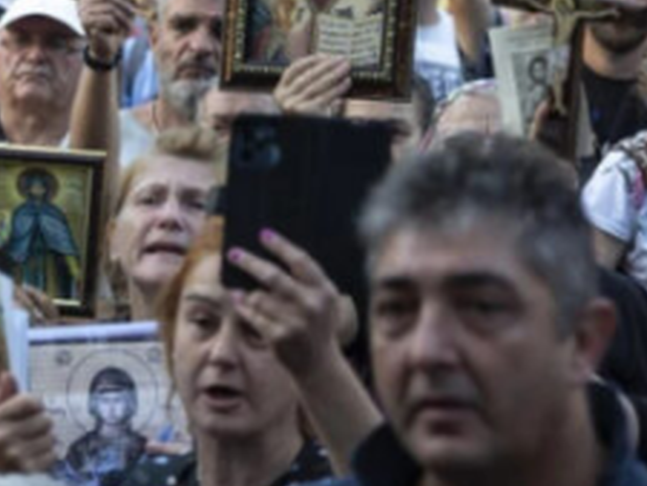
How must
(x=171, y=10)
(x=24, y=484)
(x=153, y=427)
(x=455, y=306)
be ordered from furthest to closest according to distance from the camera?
(x=171, y=10) > (x=153, y=427) > (x=24, y=484) > (x=455, y=306)

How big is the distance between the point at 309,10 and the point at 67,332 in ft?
5.62

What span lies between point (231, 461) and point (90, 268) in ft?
6.23

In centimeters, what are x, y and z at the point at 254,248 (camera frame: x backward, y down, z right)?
(-519, 1, -10)

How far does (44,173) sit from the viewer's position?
7824 millimetres

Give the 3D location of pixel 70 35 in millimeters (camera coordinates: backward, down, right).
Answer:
(-9599, -529, -646)

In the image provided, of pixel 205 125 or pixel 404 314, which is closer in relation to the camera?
pixel 404 314

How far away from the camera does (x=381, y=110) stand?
342 inches

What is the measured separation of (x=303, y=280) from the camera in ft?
16.5

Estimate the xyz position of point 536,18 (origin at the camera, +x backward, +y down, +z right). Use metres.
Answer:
(-9.61, -0.57, 0.54)

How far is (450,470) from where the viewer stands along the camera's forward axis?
4.34 m

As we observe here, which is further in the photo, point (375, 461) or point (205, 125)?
point (205, 125)

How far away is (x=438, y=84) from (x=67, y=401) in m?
4.53

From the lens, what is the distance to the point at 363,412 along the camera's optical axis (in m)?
5.11

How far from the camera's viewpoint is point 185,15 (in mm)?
9785

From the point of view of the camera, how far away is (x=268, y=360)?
5.96 m

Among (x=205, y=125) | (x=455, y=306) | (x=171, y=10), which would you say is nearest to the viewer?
(x=455, y=306)

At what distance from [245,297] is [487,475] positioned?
2.56 feet

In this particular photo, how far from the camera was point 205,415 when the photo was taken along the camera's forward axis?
5.99 metres

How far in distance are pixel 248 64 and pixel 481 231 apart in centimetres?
391

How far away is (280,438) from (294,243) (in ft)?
2.77

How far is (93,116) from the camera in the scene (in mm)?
8957

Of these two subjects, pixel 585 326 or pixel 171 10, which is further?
pixel 171 10
